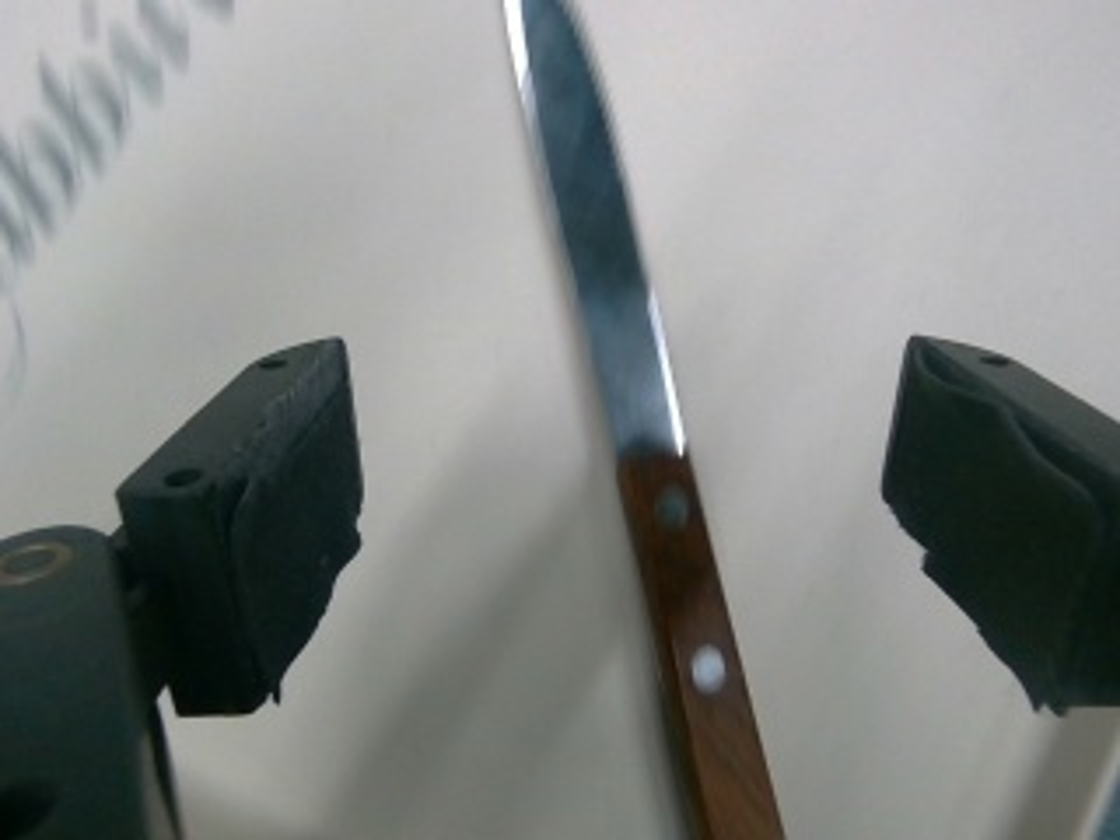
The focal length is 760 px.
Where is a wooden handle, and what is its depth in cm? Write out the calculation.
Position in the image: (705, 691)
Endpoints: (660, 659), (732, 641)
Size in the image = sqrt((732 - 660)**2 + (659 - 641)**2) = 74 px
Real size ~ 1.3 cm
Distance = focal length * real size / size in the image = 760 * 1.3 / 74 = 13.4 cm
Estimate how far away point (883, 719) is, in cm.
14.2
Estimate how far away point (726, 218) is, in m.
0.15
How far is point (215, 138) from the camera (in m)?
0.14
